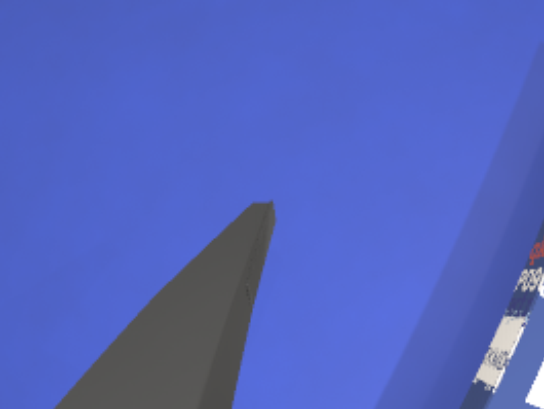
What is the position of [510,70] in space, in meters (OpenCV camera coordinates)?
(0.132, -0.074, 0.248)

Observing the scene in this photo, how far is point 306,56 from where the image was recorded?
0.262 m

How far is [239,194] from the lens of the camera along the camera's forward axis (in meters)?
0.253

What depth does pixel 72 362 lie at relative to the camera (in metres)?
0.248

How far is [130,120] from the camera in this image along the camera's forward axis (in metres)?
0.268

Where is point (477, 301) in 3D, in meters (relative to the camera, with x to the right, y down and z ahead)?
(0.100, 0.050, 0.230)

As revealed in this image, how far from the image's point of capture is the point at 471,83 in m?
0.249

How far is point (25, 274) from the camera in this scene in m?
0.260

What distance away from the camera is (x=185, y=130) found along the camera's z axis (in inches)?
10.34

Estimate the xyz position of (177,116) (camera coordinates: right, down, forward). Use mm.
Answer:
(-52, -47, 265)

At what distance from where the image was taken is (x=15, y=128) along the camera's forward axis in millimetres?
276

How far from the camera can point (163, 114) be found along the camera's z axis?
0.872ft
